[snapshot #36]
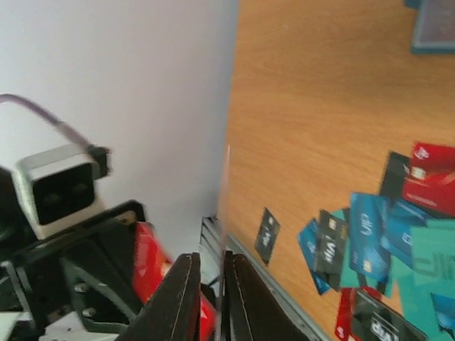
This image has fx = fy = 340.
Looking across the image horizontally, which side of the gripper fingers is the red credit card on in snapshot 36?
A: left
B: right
B
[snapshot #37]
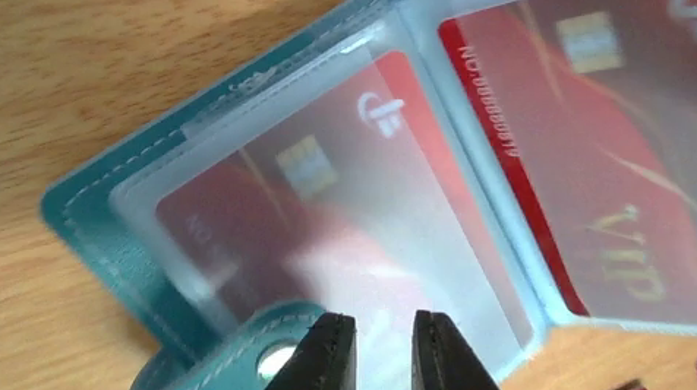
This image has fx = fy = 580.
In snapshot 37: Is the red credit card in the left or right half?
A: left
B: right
B
